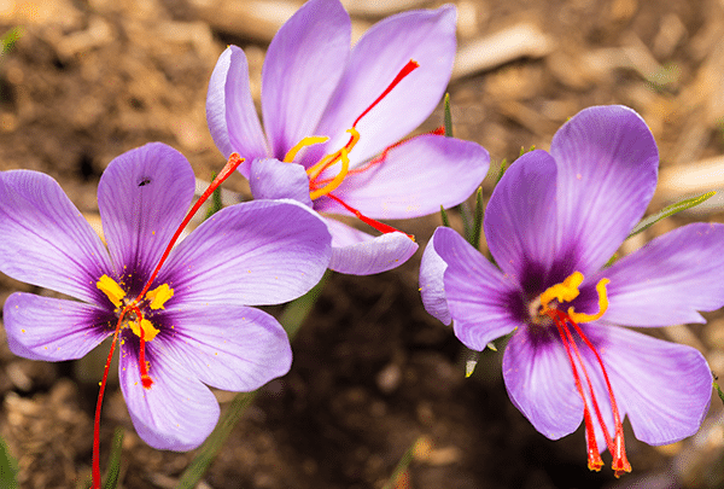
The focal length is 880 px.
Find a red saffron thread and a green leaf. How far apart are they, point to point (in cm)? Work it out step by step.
Red saffron thread: at (589, 426), depth ~ 12.6 cm
Green leaf: at (670, 211), depth ~ 12.9 cm
Gap in the image plane ~ 3.3 cm
Depth gap = 12.9 - 12.6 = 0.3 cm
Straight-line distance = sqrt(gap in the image plane**2 + depth gap**2) = sqrt(3.3**2 + 0.3**2) = 3.3 cm
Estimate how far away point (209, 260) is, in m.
0.126
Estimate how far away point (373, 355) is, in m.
0.187
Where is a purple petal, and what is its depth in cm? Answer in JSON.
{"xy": [416, 179], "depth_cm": 14.2}
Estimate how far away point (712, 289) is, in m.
0.135
